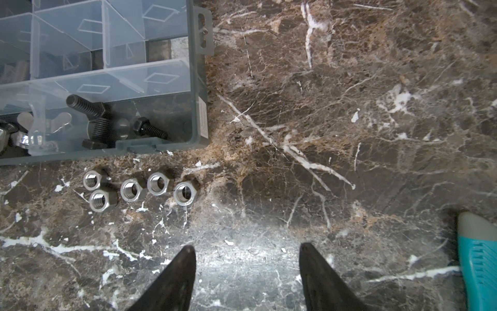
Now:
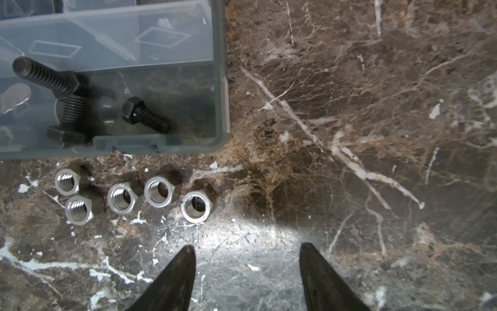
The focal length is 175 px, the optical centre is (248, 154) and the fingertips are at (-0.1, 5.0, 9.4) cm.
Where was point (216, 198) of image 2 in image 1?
[200, 188]
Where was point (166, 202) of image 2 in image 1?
[162, 191]
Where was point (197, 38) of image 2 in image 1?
[183, 77]
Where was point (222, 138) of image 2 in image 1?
[197, 138]
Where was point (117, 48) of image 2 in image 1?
[133, 86]
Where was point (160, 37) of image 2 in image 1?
[160, 78]
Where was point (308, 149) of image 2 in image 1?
[266, 149]
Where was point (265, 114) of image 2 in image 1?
[235, 125]
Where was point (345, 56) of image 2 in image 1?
[288, 83]
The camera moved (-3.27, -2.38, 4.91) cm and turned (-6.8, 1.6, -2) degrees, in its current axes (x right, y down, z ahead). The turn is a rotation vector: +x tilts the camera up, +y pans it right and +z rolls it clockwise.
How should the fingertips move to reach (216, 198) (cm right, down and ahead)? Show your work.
Match in image 1: (200, 188)
Lens distortion: small
With the camera's turn undone = (200, 188) rotated by (6.8, -1.6, 2) degrees = (195, 165)
Shift in y = 165 − 198 = -33 px
Pixels from centre = 165 − 154 = 11 px
Depth = (focal length × move down − pixels from centre × move ahead) ÷ shift = (175 × (-2.38) − 11 × 4.91) ÷ (-33) = (-416.5 − 54.01) ÷ (-33) = -470.51 ÷ (-33) = 14.3 cm
Right of the camera ≈ -2.6 cm
Down from the camera ≈ 3.3 cm
From the fingertips = (right, down, depth) − fingertips = (-2.6, 3.3, 14.3) − (-0.1, 5.0, 9.4) = (-2.5, -1.7, 4.9) cm
Between the fingers? no
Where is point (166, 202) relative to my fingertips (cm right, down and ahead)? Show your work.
Match in image 1: (162, 191)
Lens distortion: small
With the camera's turn undone = (162, 191) rotated by (6.8, -1.6, 2) degrees = (156, 167)
Shift in y = 167 − 202 = -35 px
Pixels from centre = 167 − 154 = 13 px
Depth = (focal length × move down − pixels from centre × move ahead) ÷ shift = (175 × (-2.38) − 13 × 4.91) ÷ (-35) = (-416.5 − 63.83) ÷ (-35) = -480.33 ÷ (-35) = 13.7 cm
Right of the camera ≈ -6.5 cm
Down from the camera ≈ 3.6 cm
From the fingertips = (right, down, depth) − fingertips = (-6.5, 3.6, 13.7) − (-0.1, 5.0, 9.4) = (-6.4, -1.4, 4.3) cm
Between the fingers? no
